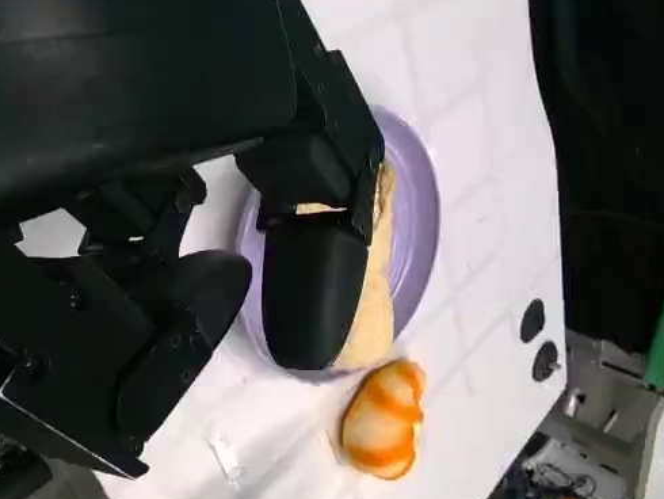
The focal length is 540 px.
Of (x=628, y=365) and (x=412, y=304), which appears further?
(x=628, y=365)

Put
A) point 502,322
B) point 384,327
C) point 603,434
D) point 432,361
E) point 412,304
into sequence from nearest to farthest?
point 384,327 → point 412,304 → point 432,361 → point 502,322 → point 603,434

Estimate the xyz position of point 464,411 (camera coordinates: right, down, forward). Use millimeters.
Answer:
(146, 180, 594)

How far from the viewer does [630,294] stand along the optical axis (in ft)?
3.004

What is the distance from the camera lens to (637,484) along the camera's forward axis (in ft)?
3.833

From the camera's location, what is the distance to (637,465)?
1.176m

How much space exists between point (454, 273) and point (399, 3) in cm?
24.9

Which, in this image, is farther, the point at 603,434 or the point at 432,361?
the point at 603,434

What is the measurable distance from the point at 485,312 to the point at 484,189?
13.9 cm

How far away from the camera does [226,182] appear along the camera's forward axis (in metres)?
0.321

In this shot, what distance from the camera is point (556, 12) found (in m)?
0.750

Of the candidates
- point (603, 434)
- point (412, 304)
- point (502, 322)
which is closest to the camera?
point (412, 304)

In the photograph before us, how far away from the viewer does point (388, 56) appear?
15.56 inches

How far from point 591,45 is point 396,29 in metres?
0.484

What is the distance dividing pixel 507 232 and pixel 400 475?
27.3cm

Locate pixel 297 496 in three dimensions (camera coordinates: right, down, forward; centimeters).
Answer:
(-2.8, 20.4, 43.2)

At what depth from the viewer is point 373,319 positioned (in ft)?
1.135

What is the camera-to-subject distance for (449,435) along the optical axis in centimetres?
58.5

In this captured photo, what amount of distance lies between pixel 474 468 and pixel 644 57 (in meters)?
0.574

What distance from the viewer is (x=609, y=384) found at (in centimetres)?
276.0

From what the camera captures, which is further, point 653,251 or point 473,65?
point 653,251

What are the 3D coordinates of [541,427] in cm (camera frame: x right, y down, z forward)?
(52.0, 44.5, 134.0)

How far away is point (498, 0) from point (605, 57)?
35.9 centimetres
